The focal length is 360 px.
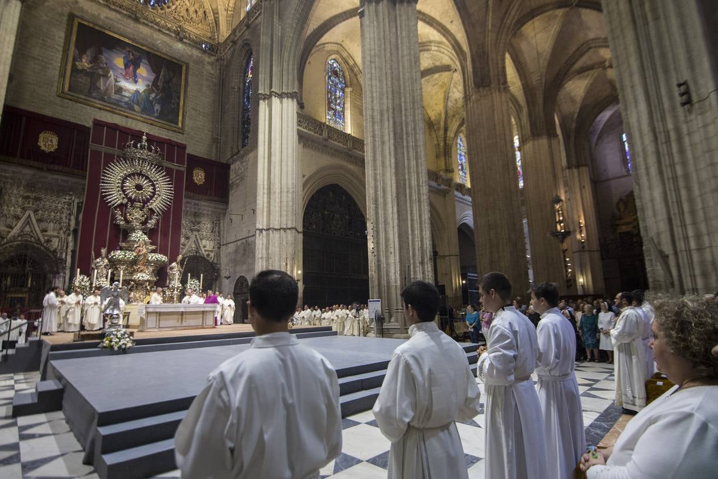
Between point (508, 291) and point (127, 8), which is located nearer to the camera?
point (508, 291)

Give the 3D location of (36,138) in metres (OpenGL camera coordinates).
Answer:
(-11.28, 3.54, -12.56)

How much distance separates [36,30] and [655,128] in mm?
19671

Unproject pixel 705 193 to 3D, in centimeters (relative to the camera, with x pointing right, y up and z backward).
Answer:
(436, 57, -471)

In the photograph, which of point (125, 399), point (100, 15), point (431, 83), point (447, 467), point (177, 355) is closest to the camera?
point (447, 467)

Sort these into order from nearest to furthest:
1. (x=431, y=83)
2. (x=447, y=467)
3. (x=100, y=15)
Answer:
1. (x=447, y=467)
2. (x=100, y=15)
3. (x=431, y=83)

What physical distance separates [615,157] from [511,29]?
1228cm

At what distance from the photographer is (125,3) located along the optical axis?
53.6 feet

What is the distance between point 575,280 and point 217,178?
1878 cm

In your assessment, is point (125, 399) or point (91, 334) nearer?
point (125, 399)

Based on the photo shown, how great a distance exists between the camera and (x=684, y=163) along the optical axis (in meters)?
4.97

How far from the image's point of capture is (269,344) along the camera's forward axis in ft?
3.98

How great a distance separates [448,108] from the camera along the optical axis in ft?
77.4

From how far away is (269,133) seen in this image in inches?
588

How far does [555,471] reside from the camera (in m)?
2.61

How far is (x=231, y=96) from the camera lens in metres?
18.3

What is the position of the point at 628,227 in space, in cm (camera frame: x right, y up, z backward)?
(1564, 71, -2157)

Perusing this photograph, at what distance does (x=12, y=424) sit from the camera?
375 centimetres

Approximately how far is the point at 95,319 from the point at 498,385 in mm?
10461

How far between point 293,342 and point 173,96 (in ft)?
64.0

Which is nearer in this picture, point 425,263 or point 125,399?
point 125,399

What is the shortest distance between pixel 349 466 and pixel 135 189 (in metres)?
14.4

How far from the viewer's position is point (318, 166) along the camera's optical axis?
54.3 ft
